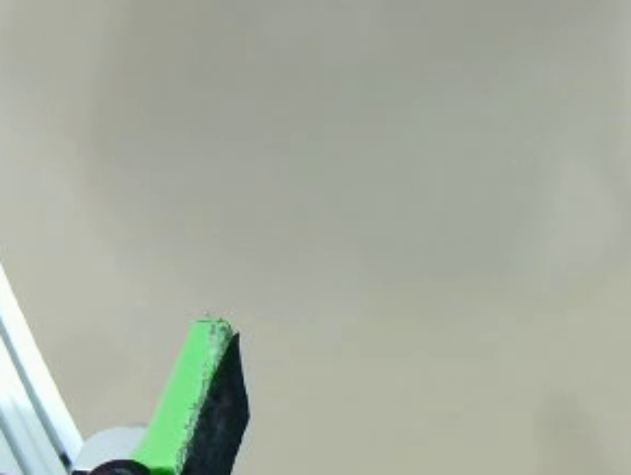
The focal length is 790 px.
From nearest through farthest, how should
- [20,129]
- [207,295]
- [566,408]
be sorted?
[566,408], [207,295], [20,129]

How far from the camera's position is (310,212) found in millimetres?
343

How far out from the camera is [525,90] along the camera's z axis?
1.123 feet

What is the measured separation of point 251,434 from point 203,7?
0.197m

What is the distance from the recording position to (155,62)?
36.5 centimetres

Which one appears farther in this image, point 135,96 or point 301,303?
point 135,96

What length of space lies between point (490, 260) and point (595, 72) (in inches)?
3.93

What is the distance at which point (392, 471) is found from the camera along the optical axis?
31.9cm

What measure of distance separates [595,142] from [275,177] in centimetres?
14.2

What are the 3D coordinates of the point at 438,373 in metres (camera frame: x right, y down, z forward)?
(0.050, 0.057, 0.324)

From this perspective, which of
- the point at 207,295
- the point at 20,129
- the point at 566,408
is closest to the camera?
the point at 566,408

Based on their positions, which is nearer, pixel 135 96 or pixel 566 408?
pixel 566 408

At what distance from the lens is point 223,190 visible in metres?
0.349

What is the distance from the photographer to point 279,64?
0.358 metres

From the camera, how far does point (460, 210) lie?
33.6cm

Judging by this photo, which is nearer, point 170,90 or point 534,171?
point 534,171

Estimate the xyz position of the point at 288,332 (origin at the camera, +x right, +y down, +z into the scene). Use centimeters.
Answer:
(-1.2, 4.0, 33.5)

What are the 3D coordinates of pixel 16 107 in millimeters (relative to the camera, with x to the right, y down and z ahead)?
(-148, -60, 370)

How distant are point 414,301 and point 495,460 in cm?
7.5

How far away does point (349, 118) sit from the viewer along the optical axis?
1.145 feet

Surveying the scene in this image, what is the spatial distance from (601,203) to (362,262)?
4.21 inches

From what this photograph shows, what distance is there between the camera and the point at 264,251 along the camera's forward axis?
342 mm

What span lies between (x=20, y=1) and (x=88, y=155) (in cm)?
9.7
